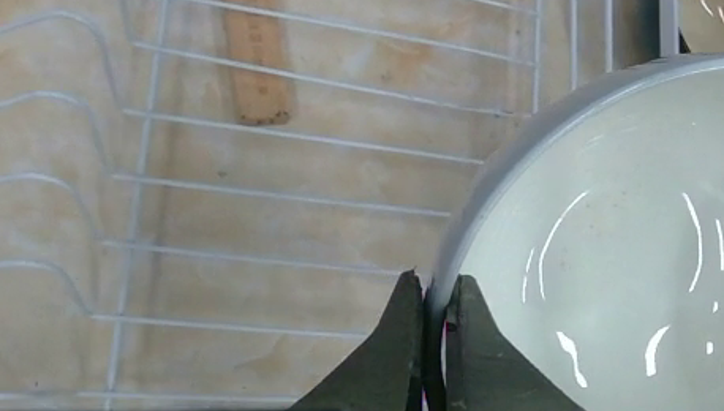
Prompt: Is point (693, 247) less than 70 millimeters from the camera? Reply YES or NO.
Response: NO

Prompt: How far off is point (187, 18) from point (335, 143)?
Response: 96 millimeters

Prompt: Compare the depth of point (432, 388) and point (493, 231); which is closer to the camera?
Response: point (432, 388)

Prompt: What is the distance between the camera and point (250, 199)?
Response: 343 millimeters

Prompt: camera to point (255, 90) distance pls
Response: 339 millimeters

